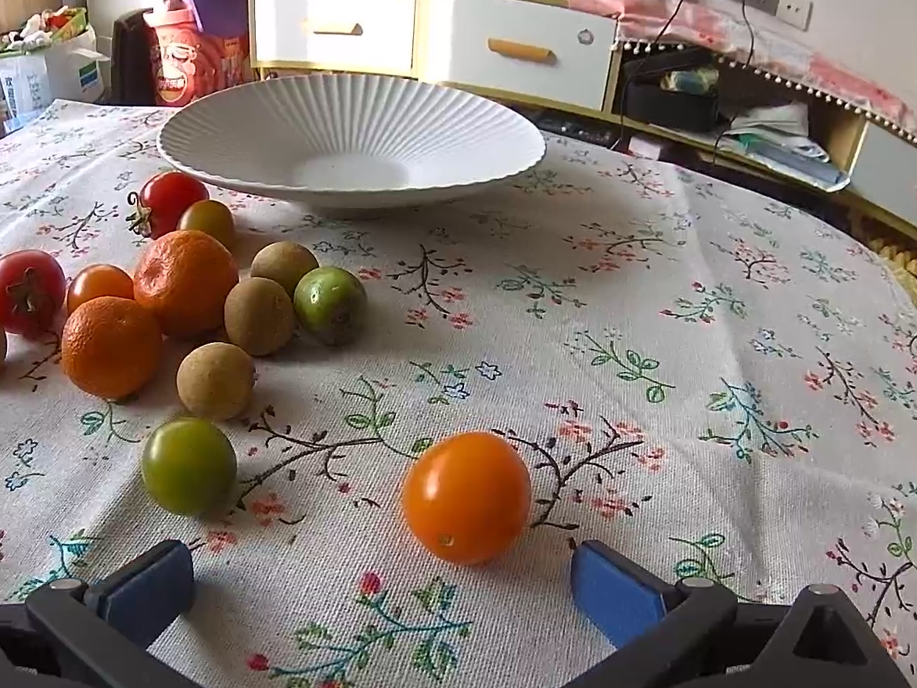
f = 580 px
If the arm is centered on the orange cherry tomato at 466,491 and needs to be centered on the green fruit at 188,456, does it move right or left in the camera view? Answer: left
With the camera looking straight north, which compass direction, west or east, leads from the orange cherry tomato at 466,491 toward the green fruit at 188,456? Answer: west
